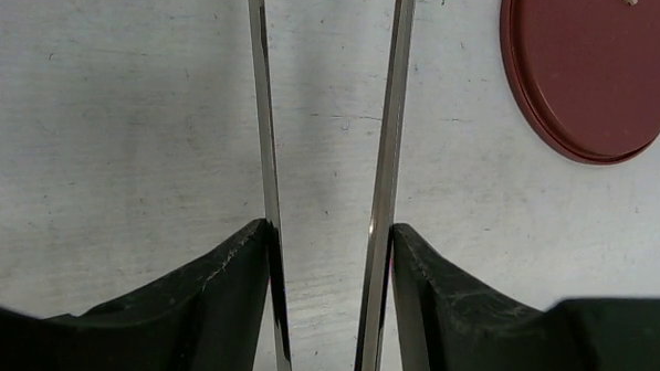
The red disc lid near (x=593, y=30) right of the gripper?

Yes

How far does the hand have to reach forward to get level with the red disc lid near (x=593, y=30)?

0.135 m

